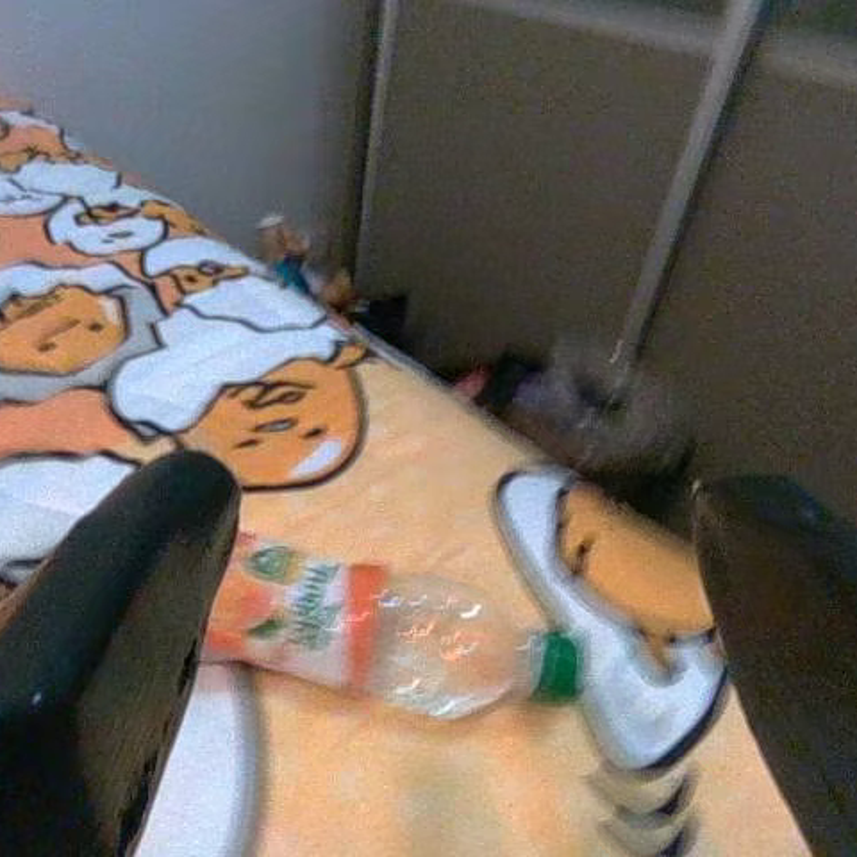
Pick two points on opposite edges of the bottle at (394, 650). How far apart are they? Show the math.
Real size: about 4.8 cm
Endpoints: (382, 698), (414, 575)
Apparent size = sqrt((414 - 382)^2 + (698 - 575)^2) = 127 px
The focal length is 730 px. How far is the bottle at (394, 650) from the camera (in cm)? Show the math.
Depth = focal length * real size / apparent size = 730 * 4.8 / 127 = 27.6 cm
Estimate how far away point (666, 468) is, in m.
1.00
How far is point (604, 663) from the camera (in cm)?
32.4
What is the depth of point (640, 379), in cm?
103.4
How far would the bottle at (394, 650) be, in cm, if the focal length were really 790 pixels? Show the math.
Depth = focal length * real size / apparent size = 790 * 4.8 / 127 = 29.9 cm
